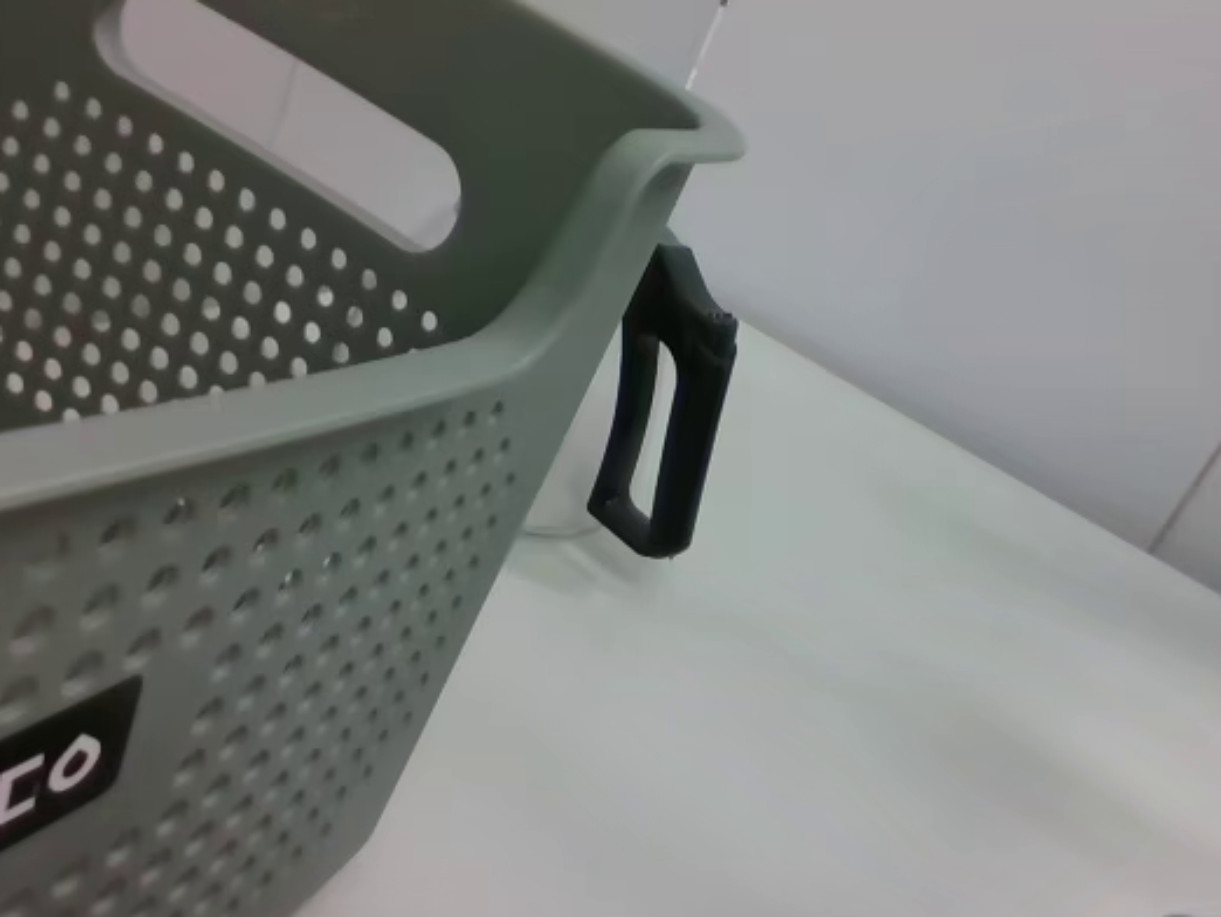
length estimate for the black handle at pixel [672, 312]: 0.102 m.
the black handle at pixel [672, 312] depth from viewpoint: 0.483 m.
